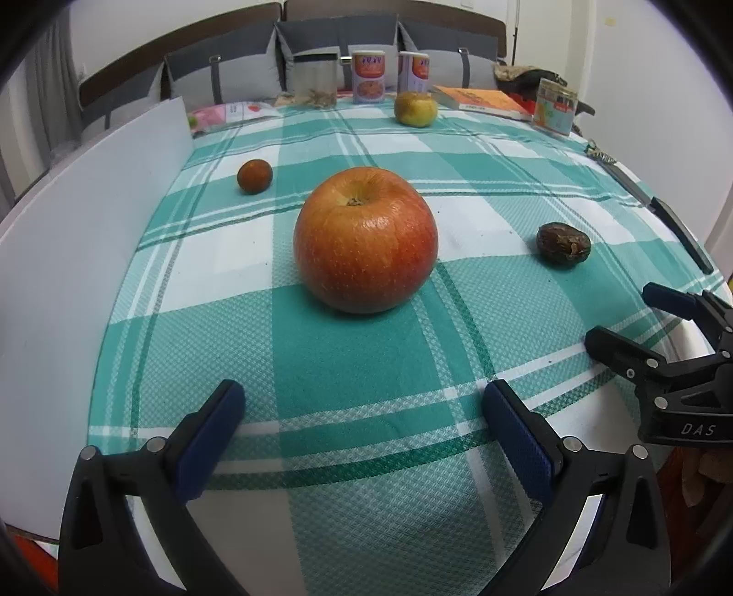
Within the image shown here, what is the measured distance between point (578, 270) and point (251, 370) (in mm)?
212

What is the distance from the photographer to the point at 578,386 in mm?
104

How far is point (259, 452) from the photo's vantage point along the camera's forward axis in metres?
0.093

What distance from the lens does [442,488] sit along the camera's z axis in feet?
0.272

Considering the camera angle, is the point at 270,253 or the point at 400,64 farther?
the point at 400,64

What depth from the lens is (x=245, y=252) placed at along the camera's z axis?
16.7cm

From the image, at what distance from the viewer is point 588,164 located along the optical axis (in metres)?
0.319

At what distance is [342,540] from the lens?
0.237 feet

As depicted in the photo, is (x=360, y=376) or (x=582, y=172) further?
(x=582, y=172)

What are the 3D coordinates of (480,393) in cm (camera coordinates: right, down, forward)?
(4.9, 3.8, 10.7)

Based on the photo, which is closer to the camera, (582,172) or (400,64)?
(582,172)

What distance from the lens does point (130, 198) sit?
0.168 m

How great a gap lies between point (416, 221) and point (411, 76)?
0.534 m

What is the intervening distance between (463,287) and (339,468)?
107 mm

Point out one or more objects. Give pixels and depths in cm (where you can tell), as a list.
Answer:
- orange book (481, 102): 45.8 cm
- small reddish-brown fruit (254, 176): 20.5 cm
- white board (91, 229)
- green checked tablecloth (348, 366): 11.7 cm
- printed box (555, 107): 36.2 cm
- red apple (366, 239): 10.0 cm

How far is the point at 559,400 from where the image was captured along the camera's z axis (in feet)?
0.332

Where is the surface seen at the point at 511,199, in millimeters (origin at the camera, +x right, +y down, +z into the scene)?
(130, -91, 211)

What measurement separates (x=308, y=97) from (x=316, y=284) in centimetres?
50.2
